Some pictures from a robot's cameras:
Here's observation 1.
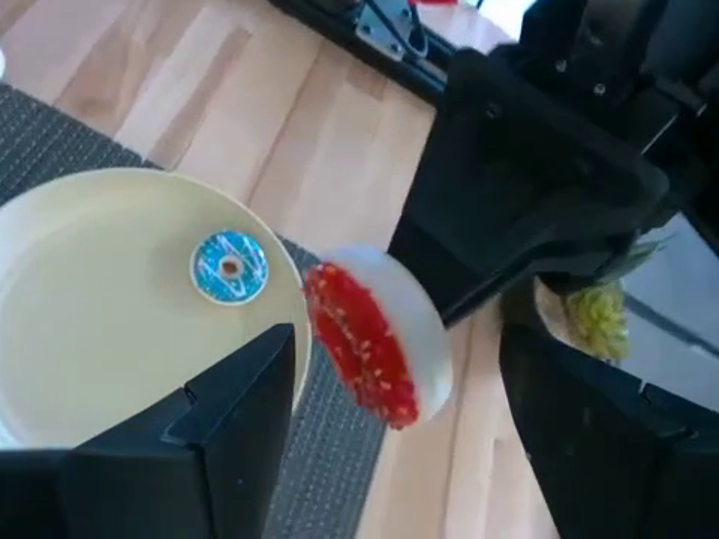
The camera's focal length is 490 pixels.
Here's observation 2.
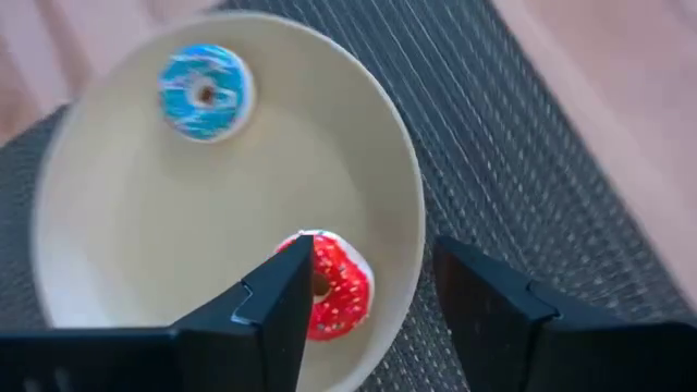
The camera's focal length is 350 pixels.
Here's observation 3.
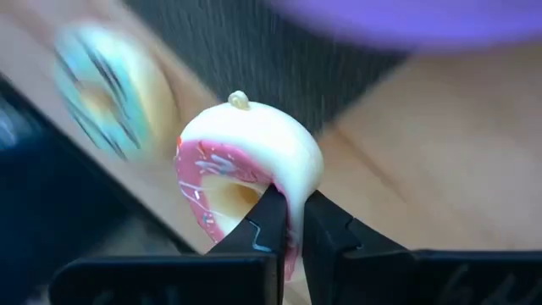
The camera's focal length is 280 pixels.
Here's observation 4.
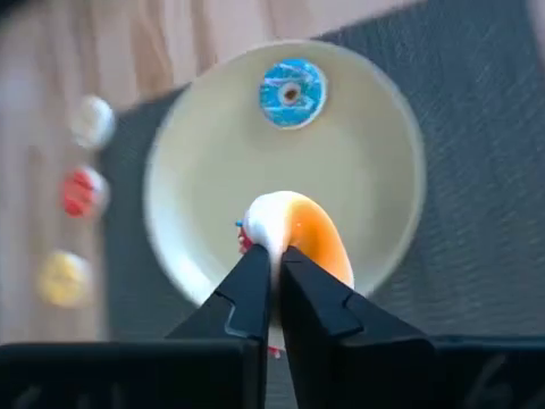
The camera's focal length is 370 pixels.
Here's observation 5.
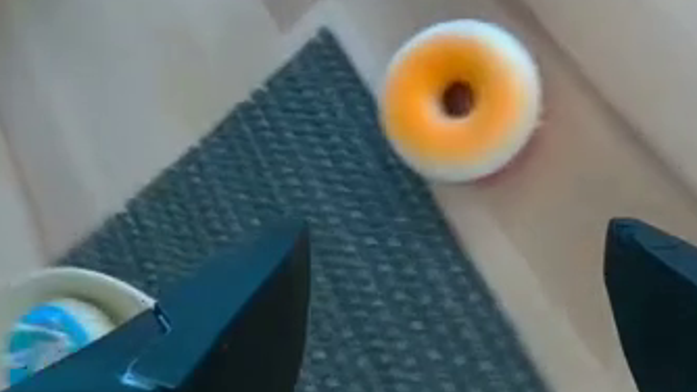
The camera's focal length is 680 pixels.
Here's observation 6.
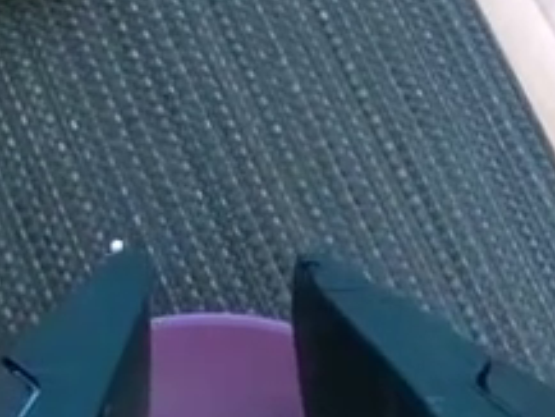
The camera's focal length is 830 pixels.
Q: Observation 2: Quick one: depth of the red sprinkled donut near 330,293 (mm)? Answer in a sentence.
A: The depth is 149mm.
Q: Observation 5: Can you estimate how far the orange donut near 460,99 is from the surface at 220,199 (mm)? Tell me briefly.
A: Approximately 105mm.
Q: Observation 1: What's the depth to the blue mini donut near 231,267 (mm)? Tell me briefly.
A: 310mm, roughly.
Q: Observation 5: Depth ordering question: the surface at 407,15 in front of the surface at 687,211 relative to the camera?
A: No
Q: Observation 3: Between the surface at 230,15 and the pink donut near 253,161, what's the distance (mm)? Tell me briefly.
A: Just about 103mm.
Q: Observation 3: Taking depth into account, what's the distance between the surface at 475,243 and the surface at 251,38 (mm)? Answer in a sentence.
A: That's roughly 170mm.
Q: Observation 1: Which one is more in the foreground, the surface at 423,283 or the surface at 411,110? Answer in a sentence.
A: The nearer one is the surface at 423,283.
